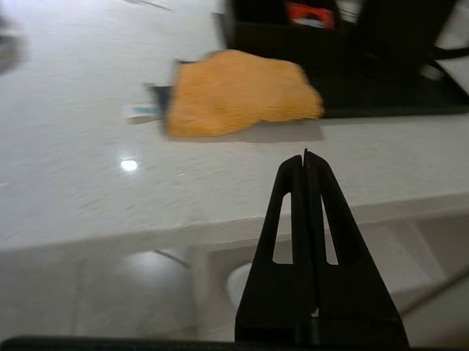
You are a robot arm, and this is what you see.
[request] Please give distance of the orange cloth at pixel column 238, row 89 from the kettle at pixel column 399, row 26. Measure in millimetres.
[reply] Close to 242 mm.
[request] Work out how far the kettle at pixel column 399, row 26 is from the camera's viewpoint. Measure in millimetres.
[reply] 414 mm from the camera.
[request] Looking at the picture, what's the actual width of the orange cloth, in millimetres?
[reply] Roughly 165 mm.
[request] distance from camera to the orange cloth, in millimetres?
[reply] Roughly 348 mm.
